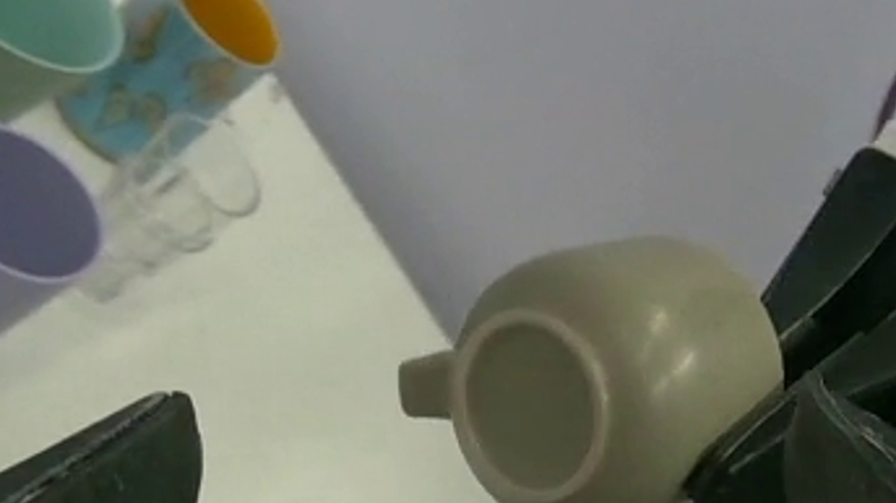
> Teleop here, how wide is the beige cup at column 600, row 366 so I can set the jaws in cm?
approx. 7.5 cm
